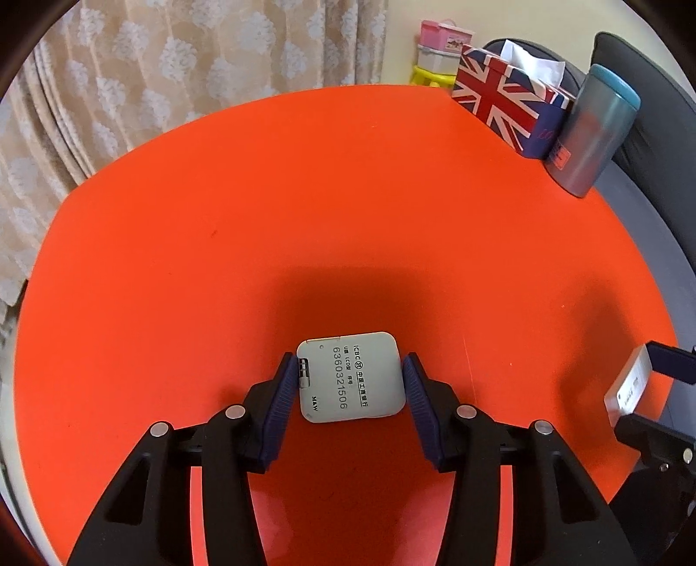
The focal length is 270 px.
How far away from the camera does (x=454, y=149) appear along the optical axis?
0.723ft

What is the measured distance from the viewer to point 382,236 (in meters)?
0.163

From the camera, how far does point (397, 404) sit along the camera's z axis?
111 mm

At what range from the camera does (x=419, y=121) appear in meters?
0.245

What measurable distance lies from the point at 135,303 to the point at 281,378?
0.418ft

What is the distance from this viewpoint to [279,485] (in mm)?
98

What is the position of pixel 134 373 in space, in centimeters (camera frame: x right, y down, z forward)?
(-12.9, 4.7, 11.5)

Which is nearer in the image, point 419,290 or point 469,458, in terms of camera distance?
point 469,458

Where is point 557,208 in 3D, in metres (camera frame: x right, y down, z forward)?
(0.202, -0.085, 0.195)

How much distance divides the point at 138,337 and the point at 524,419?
23.0 centimetres

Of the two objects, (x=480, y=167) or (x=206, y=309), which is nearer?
(x=206, y=309)

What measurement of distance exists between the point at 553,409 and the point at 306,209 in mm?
204

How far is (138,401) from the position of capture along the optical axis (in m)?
0.108

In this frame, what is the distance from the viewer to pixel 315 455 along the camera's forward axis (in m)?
0.106

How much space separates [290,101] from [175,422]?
0.345m

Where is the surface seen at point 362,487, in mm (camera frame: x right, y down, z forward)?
(5, 88, 99)

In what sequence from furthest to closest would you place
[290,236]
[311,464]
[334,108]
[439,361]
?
[334,108], [290,236], [439,361], [311,464]

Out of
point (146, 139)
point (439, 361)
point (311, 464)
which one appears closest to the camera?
point (311, 464)

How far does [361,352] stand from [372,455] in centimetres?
4.9

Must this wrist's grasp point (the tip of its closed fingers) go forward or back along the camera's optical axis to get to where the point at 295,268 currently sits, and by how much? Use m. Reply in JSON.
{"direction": "forward", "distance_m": 0.020}

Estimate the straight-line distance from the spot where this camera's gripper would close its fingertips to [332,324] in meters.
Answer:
0.023

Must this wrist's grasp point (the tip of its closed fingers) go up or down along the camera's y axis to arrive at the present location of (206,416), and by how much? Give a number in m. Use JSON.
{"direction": "down", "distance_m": 0.026}

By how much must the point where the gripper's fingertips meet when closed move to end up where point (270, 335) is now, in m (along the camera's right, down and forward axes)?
(-0.041, -0.014, 0.002)

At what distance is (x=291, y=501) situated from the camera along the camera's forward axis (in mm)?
94

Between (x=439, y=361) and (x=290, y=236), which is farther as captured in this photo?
(x=290, y=236)

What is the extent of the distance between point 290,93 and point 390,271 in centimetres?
30.4

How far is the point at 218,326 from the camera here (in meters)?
0.133
